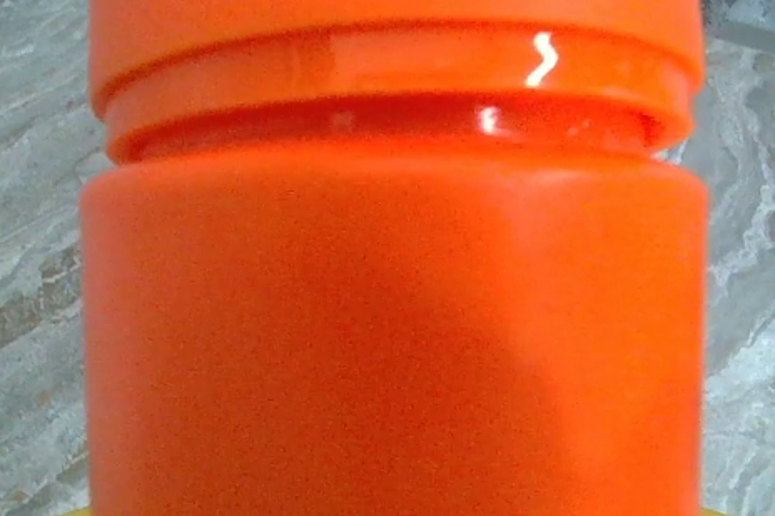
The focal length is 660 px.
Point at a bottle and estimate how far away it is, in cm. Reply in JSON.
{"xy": [398, 371], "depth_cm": 4.6}
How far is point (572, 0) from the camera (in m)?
0.048
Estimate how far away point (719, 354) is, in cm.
36.3
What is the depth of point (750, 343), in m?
0.369
